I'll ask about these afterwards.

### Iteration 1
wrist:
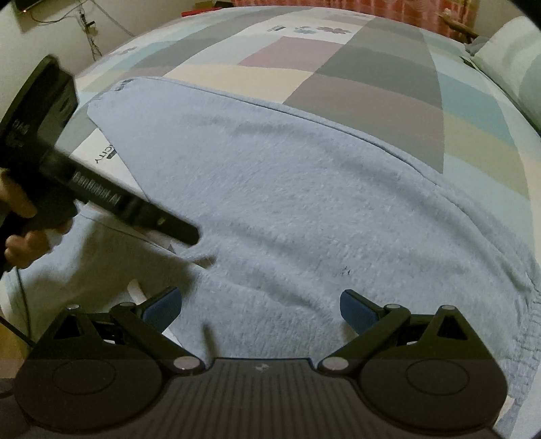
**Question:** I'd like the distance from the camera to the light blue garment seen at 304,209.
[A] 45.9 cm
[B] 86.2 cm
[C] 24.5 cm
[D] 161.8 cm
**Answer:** C

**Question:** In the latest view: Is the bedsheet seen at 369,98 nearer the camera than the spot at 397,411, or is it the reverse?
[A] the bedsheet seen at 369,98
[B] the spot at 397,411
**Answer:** B


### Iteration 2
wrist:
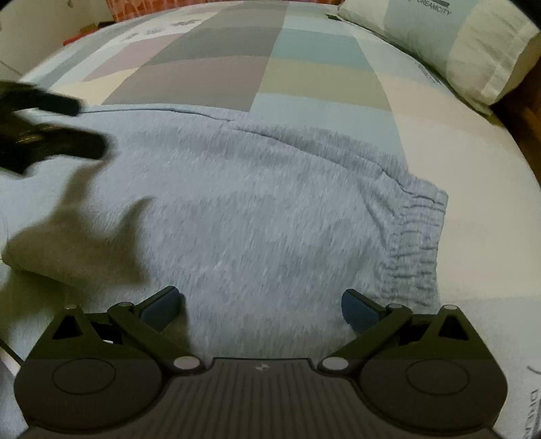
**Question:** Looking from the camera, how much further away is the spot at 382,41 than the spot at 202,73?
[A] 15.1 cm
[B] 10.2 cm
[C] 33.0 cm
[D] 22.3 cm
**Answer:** A

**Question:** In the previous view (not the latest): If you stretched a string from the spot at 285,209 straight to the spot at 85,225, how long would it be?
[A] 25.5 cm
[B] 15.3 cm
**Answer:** A

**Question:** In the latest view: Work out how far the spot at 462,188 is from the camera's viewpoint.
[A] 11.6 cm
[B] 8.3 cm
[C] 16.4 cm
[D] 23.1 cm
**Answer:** D

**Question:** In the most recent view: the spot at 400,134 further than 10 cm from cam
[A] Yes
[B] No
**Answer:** A

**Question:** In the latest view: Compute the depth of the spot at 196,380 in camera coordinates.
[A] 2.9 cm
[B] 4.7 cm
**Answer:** B

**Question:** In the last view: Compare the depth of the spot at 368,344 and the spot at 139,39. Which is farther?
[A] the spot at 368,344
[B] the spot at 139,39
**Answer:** B

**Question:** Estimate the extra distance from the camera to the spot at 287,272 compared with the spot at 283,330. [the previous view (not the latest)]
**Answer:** 2.9 cm

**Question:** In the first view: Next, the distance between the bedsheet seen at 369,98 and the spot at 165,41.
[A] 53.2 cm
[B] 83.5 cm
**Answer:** B

